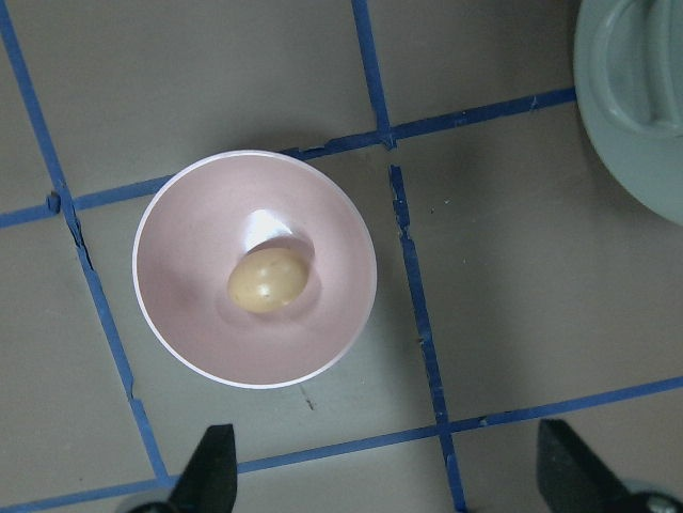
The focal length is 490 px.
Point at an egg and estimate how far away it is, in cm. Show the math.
Pixel: (269, 278)
Edge pixels: (228, 280), (306, 280)
Apparent span = 306 - 228 = 78 px
Physical span ≈ 5.3 cm
Distance from the camera = focal length × physical span / apparent span = 490 × 5.3 / 78 = 33.3 cm
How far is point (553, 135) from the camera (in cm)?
32.1
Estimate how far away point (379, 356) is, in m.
0.355
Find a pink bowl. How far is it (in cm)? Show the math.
Pixel: (236, 203)
Edge pixels: (132, 269), (376, 269)
Apparent span = 376 - 132 = 244 px
Physical span ≈ 14.0 cm
Distance from the camera = focal length × physical span / apparent span = 490 × 14.0 / 244 = 28.1 cm
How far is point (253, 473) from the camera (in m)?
0.378
